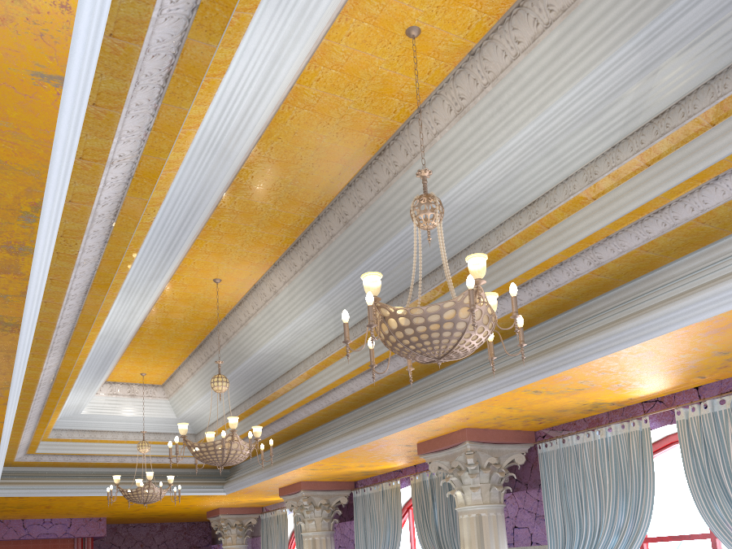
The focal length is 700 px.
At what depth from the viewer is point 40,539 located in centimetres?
1545

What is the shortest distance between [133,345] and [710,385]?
7226 millimetres

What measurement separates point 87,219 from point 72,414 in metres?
8.11

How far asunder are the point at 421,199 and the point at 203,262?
12.3ft

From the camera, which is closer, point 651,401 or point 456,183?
point 456,183

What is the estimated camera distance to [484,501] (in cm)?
794

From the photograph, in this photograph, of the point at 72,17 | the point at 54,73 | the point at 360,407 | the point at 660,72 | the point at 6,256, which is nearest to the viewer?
the point at 72,17

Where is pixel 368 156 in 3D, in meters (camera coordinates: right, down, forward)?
(0.02, -0.89, 5.91)

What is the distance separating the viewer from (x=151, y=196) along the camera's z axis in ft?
15.0

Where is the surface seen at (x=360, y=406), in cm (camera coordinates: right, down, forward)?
(-7, 169, 898)

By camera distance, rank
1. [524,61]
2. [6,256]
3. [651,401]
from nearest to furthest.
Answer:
[6,256] < [524,61] < [651,401]

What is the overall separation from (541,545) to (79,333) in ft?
18.5

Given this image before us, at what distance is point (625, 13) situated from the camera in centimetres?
412

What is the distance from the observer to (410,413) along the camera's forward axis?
752 centimetres

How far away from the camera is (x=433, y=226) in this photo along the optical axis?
4.22m

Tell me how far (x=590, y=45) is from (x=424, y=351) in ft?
6.42

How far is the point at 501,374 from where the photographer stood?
629 cm

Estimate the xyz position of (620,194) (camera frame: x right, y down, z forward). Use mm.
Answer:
(1651, -493, 4764)

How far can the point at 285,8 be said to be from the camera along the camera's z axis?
12.4 ft

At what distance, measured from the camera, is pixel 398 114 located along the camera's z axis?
5.45 meters

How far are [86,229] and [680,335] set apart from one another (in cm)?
401

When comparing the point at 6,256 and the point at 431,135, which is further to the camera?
the point at 431,135

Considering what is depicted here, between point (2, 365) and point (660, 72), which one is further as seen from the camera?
point (2, 365)
